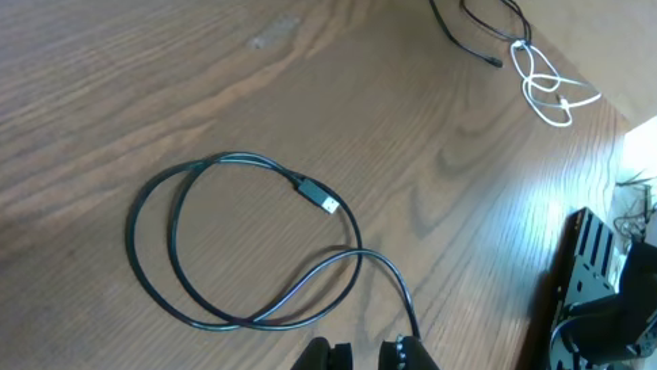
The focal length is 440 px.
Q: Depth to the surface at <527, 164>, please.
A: 58.8 centimeters.
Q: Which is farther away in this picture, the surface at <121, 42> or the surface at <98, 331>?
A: The surface at <121, 42>.
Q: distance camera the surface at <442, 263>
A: 44.0 centimeters.
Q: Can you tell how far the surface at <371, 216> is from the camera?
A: 43.1 centimeters.
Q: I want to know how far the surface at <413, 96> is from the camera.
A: 54.7 centimeters.
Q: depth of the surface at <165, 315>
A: 31.3 centimeters.
